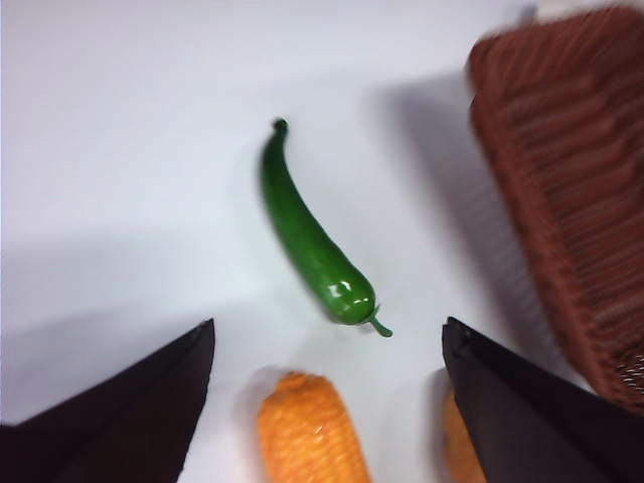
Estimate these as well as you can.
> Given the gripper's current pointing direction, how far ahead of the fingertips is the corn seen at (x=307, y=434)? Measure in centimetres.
6cm.
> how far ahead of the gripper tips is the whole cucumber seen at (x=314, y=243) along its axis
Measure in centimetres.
16cm.
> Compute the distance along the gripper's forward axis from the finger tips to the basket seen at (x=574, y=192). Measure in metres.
0.25m.
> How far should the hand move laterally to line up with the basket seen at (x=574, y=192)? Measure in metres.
Right 0.20m.
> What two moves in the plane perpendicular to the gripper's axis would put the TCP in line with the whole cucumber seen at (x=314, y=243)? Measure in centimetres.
Left 1cm, then down 3cm.
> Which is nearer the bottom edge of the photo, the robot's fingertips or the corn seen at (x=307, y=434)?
The corn seen at (x=307, y=434).
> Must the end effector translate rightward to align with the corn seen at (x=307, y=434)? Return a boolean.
False
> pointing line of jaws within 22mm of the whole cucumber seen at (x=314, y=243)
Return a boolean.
False
